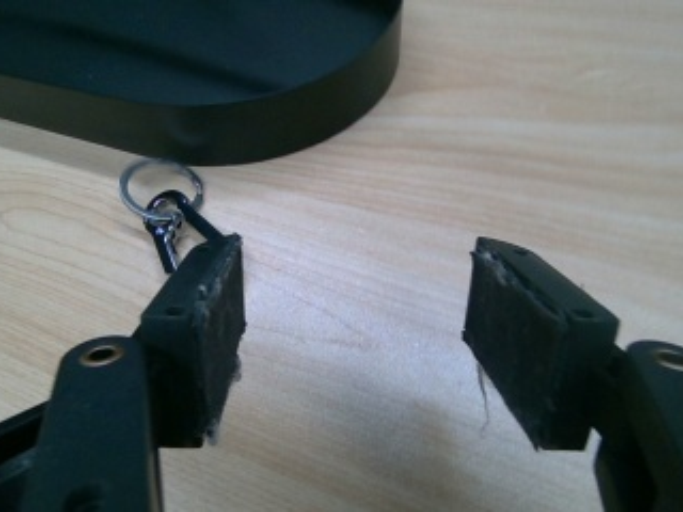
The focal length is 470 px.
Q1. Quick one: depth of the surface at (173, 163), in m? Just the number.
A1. 0.184

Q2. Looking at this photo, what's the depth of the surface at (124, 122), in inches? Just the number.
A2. 6.9

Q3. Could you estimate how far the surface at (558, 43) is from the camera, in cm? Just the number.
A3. 22.1

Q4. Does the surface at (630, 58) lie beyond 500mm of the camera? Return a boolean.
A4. False

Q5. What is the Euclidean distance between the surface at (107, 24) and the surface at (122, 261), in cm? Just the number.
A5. 16.7

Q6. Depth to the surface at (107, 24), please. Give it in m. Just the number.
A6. 0.249

